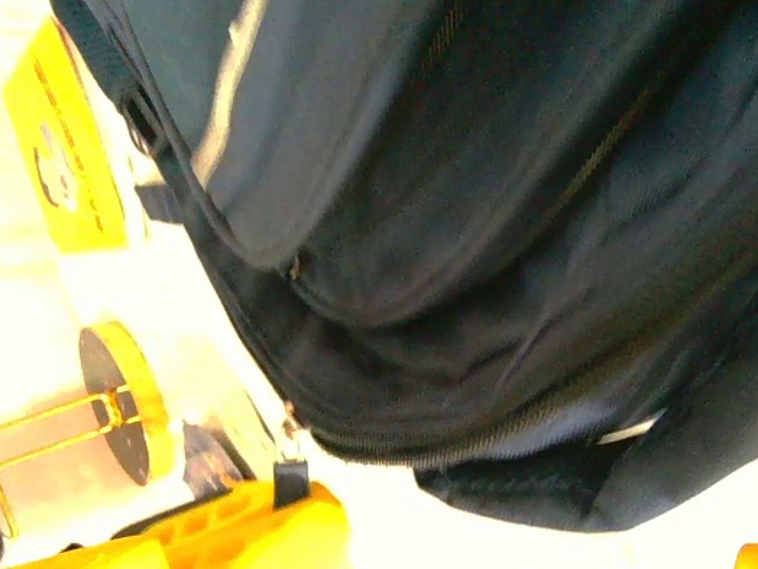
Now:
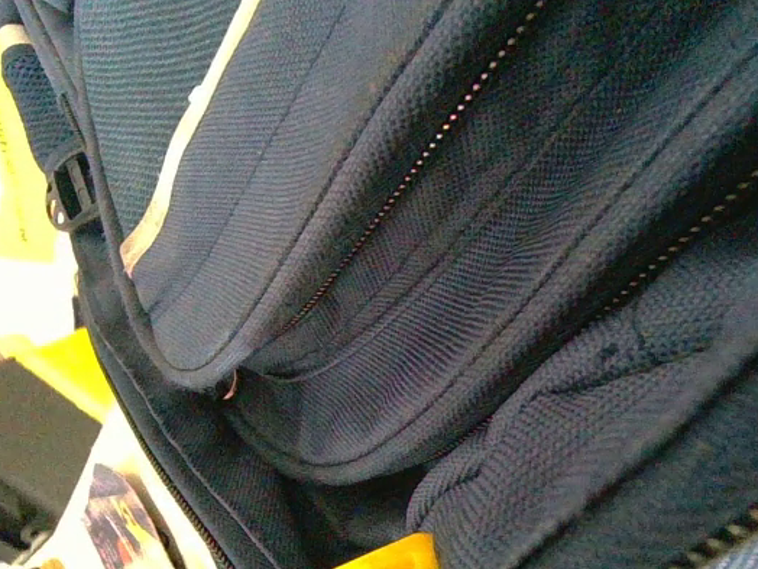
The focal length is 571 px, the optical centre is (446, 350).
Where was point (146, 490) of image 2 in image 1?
[232, 442]
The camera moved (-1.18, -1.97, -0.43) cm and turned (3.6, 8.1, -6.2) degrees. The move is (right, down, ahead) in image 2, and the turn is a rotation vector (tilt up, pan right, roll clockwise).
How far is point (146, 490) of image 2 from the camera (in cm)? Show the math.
In image 1: (232, 442)
Lens distortion: small
Without the rotation = (232, 442) rotated by (-3.6, -8.1, 6.2) degrees = (119, 457)
Parallax in y = 457 - 490 = -33 px
Pixels from centre = 457 - 350 = 107 px
Depth = (focal length * move down - pixels from centre * move ahead) / parallax = (571 * (-1.97) - 107 * (-0.43)) / (-33) = (-1124.87 - (-46.01)) / (-33) = -1078.86 / (-33) = 32.7 cm
